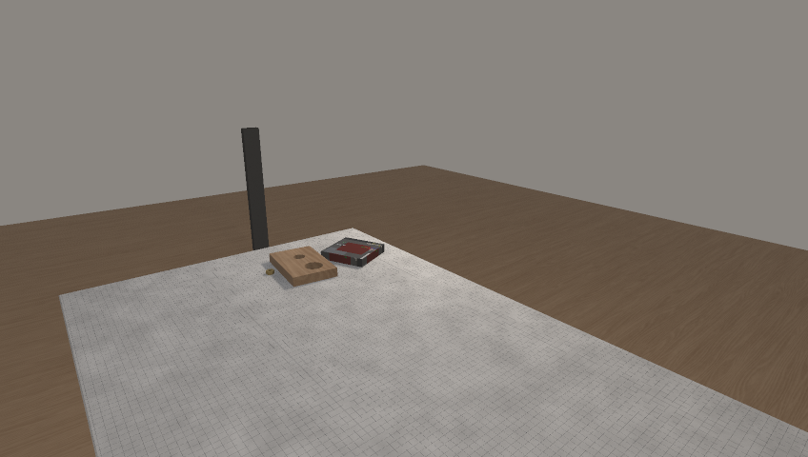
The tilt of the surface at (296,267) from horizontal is 0°.
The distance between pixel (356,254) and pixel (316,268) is 4.0 inches.
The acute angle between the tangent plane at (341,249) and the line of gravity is 89°.
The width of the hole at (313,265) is 1.6 inches.
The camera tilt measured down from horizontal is 18°.
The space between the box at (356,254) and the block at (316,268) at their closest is 0.4 inches.
